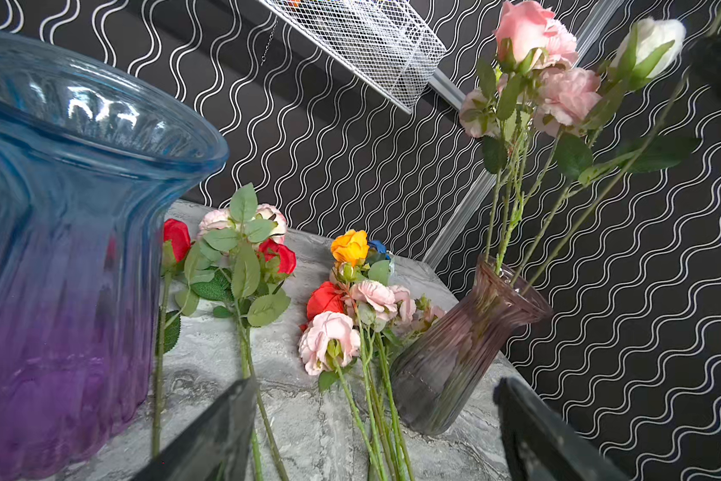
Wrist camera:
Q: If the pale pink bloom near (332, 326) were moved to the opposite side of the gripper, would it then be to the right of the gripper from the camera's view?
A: yes
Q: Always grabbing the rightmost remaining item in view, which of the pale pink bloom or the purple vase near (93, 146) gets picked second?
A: the purple vase
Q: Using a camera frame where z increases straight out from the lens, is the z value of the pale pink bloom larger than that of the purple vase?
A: yes
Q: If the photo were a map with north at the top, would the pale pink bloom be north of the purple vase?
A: no
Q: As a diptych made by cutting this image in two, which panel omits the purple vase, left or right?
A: right
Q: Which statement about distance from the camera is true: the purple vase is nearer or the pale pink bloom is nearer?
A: the purple vase is nearer
